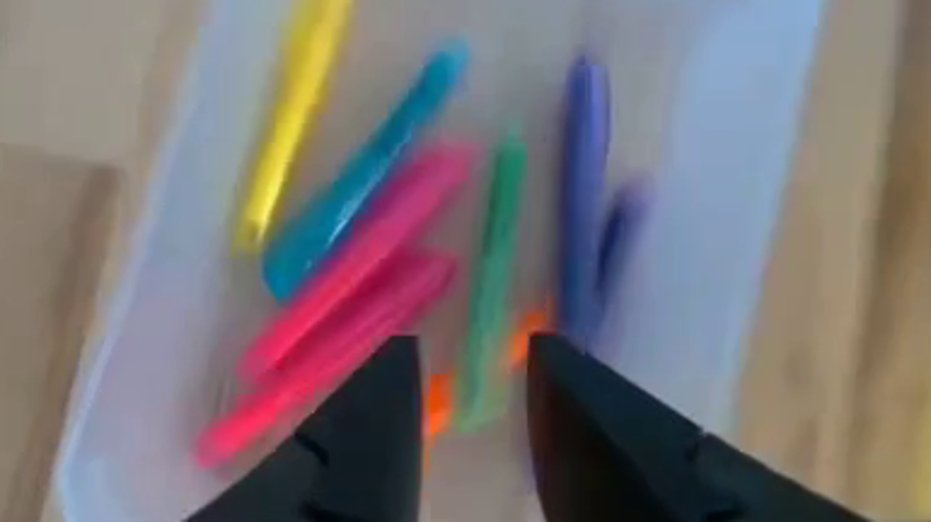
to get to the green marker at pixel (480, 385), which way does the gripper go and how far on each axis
right: 0 inches; down: 2 inches; forward: 3 inches
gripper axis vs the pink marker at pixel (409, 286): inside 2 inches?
yes
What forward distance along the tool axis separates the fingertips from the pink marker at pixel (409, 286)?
about 4 inches
